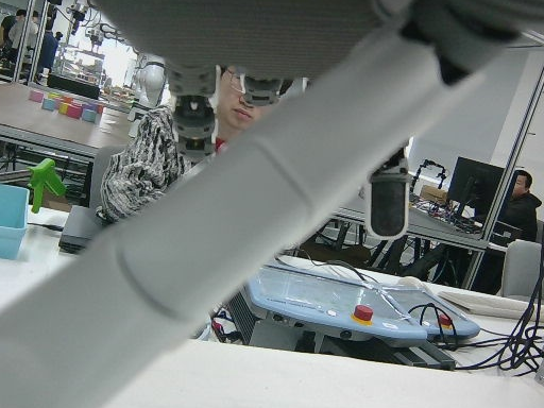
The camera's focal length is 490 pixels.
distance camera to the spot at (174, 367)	49.5 centimeters.
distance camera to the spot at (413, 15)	7.1 centimeters.
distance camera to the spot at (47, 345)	6.1 centimeters.
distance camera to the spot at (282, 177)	6.5 centimeters.
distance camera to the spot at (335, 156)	6.7 centimeters.
